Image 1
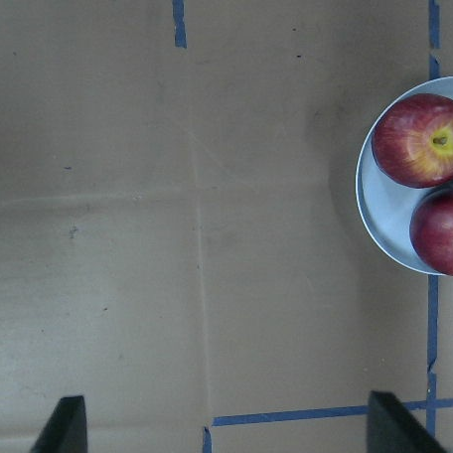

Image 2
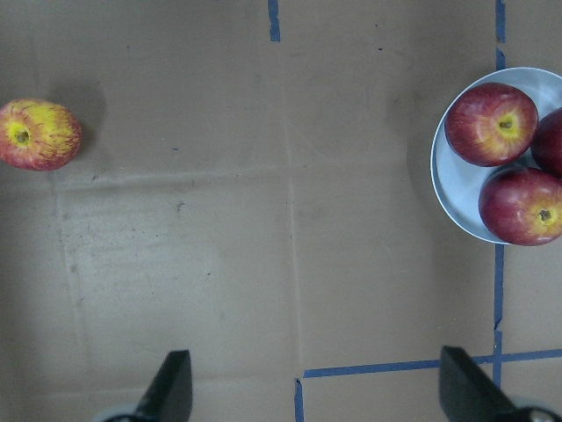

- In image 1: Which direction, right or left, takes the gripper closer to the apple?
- right
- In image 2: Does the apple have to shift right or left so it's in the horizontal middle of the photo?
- right
